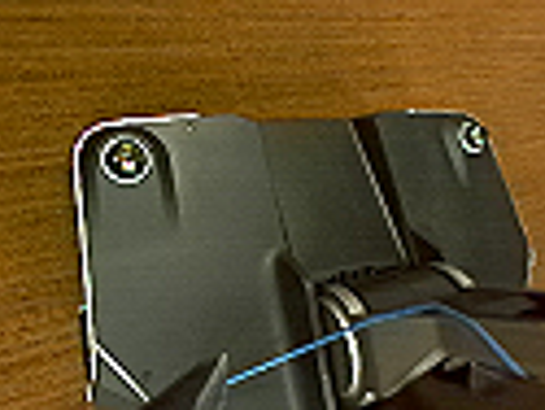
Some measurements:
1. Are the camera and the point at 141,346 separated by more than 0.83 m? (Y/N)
N
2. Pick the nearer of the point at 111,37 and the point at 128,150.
The point at 128,150
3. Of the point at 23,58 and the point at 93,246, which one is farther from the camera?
The point at 23,58
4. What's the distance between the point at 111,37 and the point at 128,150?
0.386 m
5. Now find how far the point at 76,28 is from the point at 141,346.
0.611 m
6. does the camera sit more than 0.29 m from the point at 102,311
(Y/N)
Y
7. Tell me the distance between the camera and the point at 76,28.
0.731 m
